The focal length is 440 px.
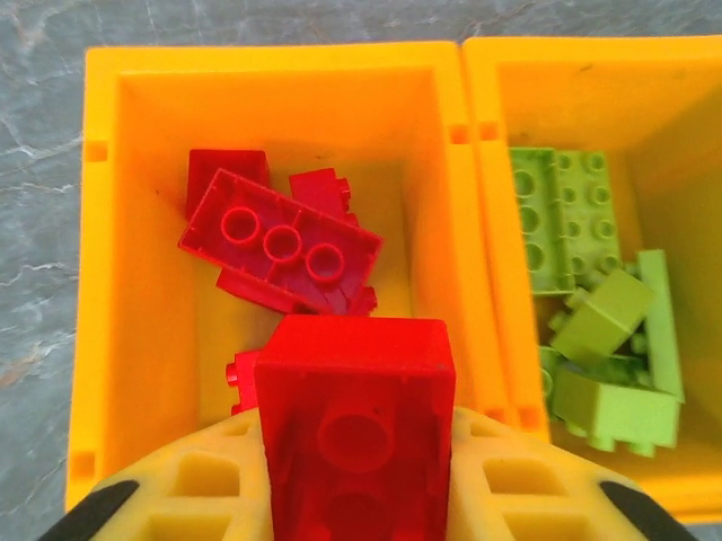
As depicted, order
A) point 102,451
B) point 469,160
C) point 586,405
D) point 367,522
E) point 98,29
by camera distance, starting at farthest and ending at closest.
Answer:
1. point 98,29
2. point 586,405
3. point 469,160
4. point 102,451
5. point 367,522

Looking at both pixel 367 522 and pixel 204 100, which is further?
pixel 204 100

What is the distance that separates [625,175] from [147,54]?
220mm

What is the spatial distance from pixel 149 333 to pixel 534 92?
159mm

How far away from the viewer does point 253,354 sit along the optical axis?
6.51 inches

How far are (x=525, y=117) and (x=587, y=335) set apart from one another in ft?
0.297

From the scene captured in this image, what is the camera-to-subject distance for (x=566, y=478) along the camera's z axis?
0.208ft

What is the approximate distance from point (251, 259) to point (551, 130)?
0.137 m

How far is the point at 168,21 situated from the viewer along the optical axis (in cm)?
22.6

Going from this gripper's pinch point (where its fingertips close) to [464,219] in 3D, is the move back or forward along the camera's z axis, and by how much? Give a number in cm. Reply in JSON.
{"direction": "forward", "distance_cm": 4.2}

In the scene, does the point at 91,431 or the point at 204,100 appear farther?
the point at 204,100

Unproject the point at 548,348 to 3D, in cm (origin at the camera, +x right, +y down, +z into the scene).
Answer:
(7.9, 3.5, 19.0)

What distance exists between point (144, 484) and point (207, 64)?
0.123 metres

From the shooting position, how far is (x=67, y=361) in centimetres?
19.3

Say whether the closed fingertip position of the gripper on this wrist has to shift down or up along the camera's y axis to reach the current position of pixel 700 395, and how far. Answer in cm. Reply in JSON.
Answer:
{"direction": "down", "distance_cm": 2.2}

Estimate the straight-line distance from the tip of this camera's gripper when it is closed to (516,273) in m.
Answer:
0.068

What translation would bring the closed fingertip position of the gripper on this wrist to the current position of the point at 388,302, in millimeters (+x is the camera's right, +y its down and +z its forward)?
(10, -19, 112)

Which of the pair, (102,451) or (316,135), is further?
(316,135)

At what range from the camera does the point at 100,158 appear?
0.130m

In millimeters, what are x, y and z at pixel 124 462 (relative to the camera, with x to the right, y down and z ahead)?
(-68, 55, 123)

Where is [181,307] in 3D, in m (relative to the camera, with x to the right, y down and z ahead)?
(-0.075, 0.016, 0.178)

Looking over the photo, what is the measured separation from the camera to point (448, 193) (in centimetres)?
13.8

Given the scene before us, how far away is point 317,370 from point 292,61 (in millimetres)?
111

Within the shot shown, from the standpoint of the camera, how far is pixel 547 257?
188 mm

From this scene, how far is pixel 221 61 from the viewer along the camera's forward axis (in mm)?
139

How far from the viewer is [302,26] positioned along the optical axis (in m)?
0.232

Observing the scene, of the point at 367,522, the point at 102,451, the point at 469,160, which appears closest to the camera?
the point at 367,522
